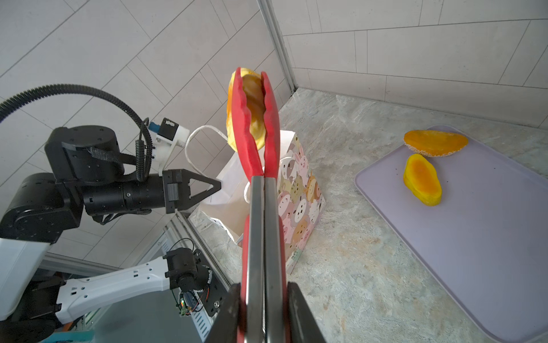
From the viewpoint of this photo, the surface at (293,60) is 795mm away.
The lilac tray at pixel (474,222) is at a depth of 384mm.
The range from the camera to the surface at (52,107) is 469mm.
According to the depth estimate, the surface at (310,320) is 67mm from the camera.
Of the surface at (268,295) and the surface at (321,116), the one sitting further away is the surface at (321,116).
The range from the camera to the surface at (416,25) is 452mm.
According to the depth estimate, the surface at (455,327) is 332mm from the camera.
